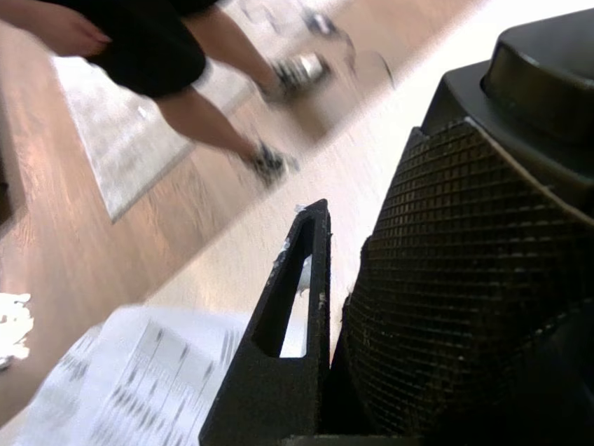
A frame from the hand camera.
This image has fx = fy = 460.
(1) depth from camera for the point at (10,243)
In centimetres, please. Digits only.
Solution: 222.8
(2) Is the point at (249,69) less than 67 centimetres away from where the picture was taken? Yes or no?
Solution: no
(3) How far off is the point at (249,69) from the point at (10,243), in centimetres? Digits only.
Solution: 148.8
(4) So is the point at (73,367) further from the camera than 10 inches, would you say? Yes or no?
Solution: yes
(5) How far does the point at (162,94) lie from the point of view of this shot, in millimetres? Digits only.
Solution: 1181
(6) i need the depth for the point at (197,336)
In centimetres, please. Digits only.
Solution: 50.0
